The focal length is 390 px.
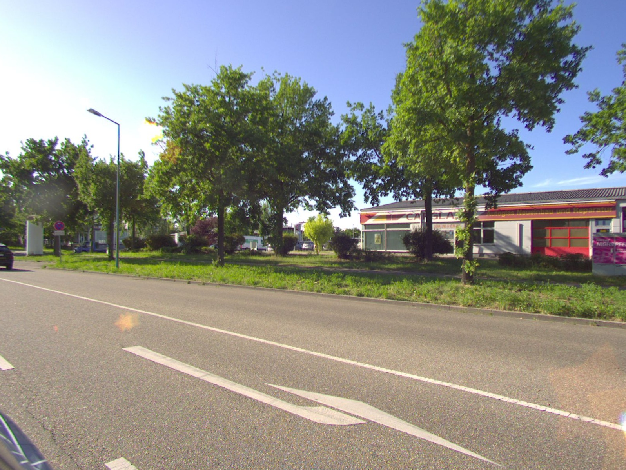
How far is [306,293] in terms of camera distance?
12.7 m

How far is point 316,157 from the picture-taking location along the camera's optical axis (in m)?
25.7

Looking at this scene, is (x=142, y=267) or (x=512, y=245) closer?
(x=142, y=267)

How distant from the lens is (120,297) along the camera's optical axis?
38.3ft

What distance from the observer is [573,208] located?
2644 centimetres

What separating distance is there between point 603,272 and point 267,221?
1391 cm

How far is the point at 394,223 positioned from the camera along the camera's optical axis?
35.0m

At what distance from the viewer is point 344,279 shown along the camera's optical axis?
14.3 meters

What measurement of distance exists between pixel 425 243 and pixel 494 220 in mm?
10367

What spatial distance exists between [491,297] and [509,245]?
21.5m

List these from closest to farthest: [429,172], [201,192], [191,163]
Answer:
[429,172], [191,163], [201,192]

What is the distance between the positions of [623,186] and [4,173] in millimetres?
51145

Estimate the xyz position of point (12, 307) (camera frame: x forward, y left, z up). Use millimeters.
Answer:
(9373, 7130, -1682)

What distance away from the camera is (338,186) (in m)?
32.0

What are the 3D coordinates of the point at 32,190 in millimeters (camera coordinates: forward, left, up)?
(31533, 22443, 3456)

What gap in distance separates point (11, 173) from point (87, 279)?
19.6 m

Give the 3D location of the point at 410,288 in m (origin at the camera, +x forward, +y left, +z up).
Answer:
(11.49, -2.89, -1.52)

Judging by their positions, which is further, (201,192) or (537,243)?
(537,243)

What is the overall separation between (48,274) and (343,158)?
64.1 feet

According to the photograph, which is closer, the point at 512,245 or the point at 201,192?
the point at 201,192

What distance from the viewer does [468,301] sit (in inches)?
389

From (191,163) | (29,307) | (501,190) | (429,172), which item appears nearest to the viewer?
(29,307)

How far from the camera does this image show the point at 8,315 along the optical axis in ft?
27.3
